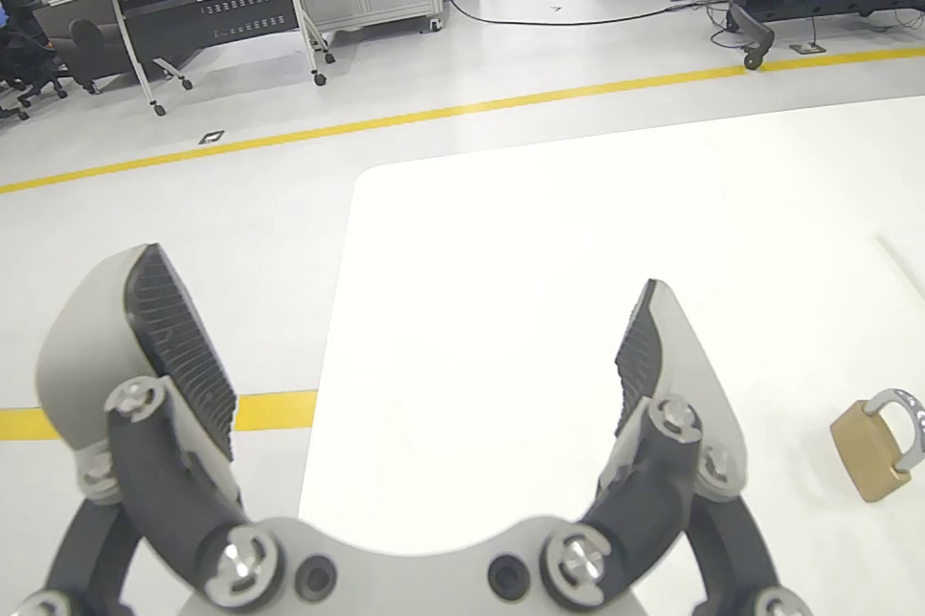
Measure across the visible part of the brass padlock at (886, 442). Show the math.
Actual span ≈ 4.4 cm
Edge pixels: (861, 400), (909, 480)
Apparent span = √((909 − 861)² + (480 − 400)²) = 93 px
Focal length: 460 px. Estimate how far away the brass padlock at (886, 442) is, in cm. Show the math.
Distance from the camera = focal length × actual span ÷ apparent span = 460 × 4.4 ÷ 93 = 21.8 cm
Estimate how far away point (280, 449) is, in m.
1.007
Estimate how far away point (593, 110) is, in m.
1.867
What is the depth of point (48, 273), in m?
1.652
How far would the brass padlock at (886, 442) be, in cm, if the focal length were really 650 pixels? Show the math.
Distance from the camera = focal length × actual span ÷ apparent span = 650 × 4.4 ÷ 93 = 30.8 cm
